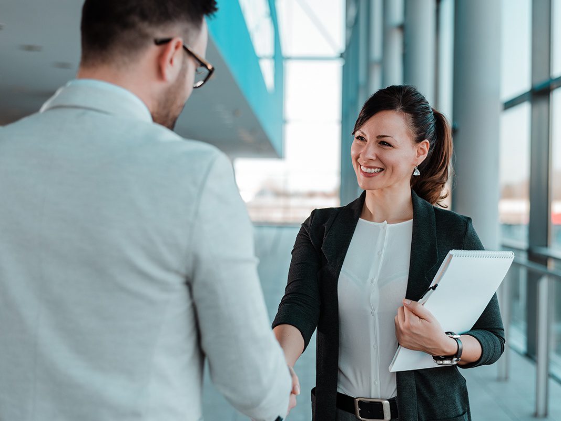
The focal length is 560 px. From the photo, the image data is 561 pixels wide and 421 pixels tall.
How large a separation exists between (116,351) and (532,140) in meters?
5.09

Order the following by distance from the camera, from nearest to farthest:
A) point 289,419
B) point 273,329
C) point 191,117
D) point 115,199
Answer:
point 115,199, point 273,329, point 289,419, point 191,117

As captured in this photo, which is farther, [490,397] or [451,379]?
[490,397]

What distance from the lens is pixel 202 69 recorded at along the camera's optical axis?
1.10 meters

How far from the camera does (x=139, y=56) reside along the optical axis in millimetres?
963

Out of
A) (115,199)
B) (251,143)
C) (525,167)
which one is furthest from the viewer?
(251,143)

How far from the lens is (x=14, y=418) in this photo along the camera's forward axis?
0.92 meters

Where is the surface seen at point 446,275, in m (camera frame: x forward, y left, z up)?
(1.44, -0.43, -0.17)

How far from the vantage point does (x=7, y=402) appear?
920 mm

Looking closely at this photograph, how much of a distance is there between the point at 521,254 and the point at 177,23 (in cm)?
516

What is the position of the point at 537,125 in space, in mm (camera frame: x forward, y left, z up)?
(5103, -2346, 776)

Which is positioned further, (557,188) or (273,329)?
(557,188)

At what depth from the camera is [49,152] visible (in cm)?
89

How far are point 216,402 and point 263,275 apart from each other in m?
5.97

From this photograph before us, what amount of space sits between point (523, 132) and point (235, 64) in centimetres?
342

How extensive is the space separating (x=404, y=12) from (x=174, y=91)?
6194mm

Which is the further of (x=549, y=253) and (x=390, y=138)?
(x=549, y=253)

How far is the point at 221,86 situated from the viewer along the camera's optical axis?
7.82m

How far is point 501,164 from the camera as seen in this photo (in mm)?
6197

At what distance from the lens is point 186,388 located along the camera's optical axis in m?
0.97

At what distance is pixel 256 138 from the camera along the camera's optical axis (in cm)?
1611

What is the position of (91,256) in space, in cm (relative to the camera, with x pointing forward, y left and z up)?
(87, 29, -7)

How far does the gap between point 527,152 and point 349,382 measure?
14.8ft
